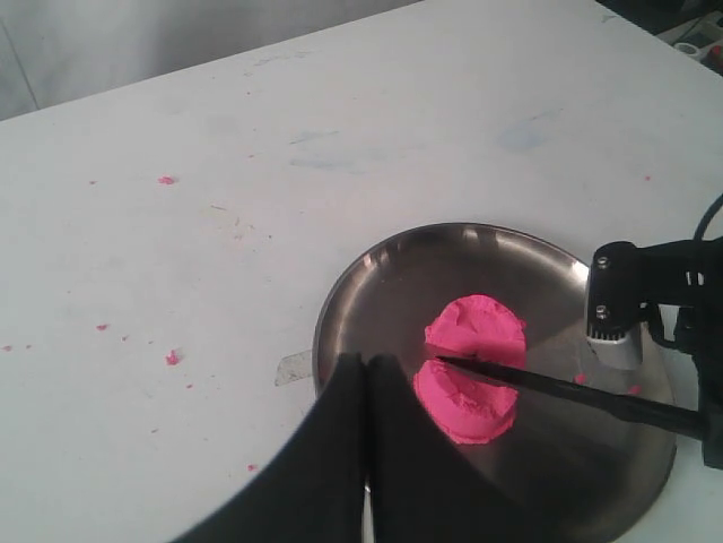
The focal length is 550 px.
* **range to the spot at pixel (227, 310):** 44.4 cm
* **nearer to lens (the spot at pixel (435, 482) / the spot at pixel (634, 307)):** the spot at pixel (435, 482)
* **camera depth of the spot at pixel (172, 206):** 51.8 cm
